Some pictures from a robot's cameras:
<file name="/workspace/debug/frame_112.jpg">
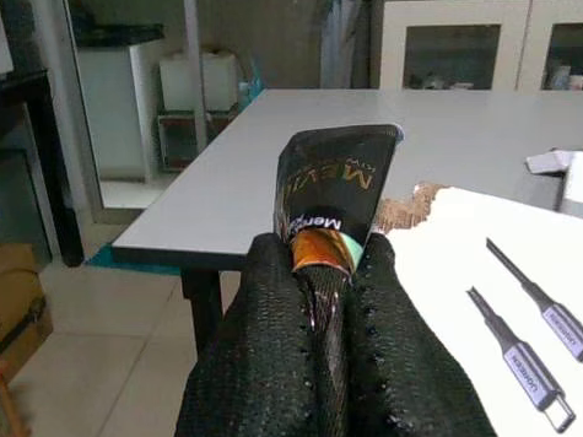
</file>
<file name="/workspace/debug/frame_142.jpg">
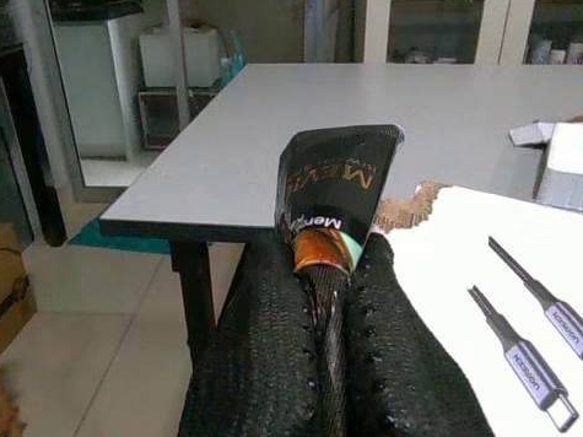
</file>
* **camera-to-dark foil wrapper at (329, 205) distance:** 97 mm
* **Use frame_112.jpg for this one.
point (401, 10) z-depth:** 1237 mm
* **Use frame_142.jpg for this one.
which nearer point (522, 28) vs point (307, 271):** Point (307, 271)
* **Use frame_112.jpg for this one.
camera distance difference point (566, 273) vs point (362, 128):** 33 mm
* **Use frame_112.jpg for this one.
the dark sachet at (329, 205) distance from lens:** 94 mm
